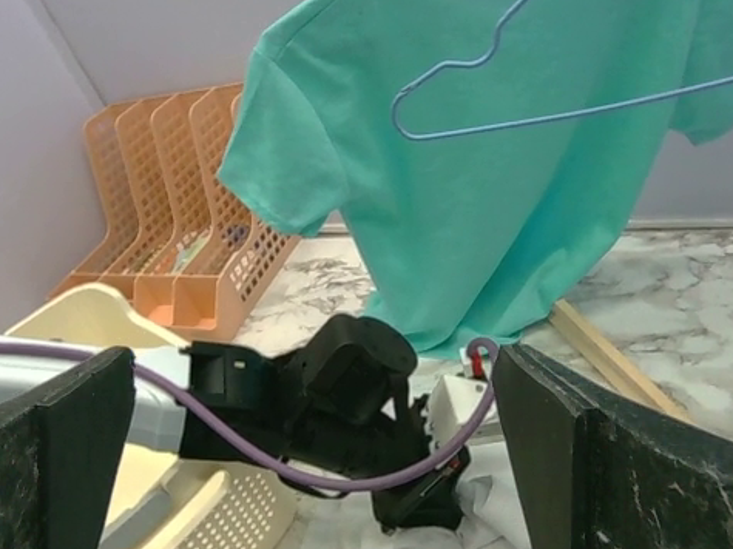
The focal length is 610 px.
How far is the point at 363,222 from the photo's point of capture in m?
0.668

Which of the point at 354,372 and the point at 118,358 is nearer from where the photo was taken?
the point at 118,358

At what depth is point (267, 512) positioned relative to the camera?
576 millimetres

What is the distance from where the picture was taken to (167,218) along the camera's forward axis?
3.612ft

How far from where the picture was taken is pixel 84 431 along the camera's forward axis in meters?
0.115

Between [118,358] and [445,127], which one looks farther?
[445,127]

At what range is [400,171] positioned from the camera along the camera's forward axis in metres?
0.631

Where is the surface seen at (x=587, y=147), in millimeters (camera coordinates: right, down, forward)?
(230, -133, 643)

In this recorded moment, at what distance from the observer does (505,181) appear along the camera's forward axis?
630mm

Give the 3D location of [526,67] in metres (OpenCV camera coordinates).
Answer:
(0.148, -0.191, 0.565)

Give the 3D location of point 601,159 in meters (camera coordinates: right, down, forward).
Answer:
(0.246, -0.121, 0.647)

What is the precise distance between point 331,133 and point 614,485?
524mm

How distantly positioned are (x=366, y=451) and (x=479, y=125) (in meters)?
0.324

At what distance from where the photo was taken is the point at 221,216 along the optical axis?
99.6 centimetres

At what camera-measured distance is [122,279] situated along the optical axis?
0.953 metres

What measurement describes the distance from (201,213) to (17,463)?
1.014 meters

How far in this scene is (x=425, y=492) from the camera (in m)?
0.482

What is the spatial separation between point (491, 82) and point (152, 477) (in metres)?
0.574

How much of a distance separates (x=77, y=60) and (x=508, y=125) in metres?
0.820

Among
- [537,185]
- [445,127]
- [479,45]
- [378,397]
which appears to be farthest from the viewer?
[537,185]

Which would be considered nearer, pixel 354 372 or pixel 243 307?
pixel 354 372

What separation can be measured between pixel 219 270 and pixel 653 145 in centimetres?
65.9

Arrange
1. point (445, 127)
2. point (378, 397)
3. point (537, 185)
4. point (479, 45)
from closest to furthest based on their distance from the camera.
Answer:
point (378, 397)
point (479, 45)
point (445, 127)
point (537, 185)
